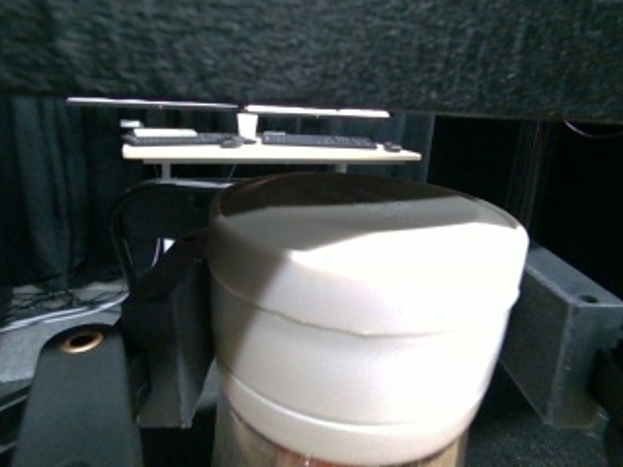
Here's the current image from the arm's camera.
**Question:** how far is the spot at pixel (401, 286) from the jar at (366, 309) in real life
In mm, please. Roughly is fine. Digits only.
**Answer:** 6

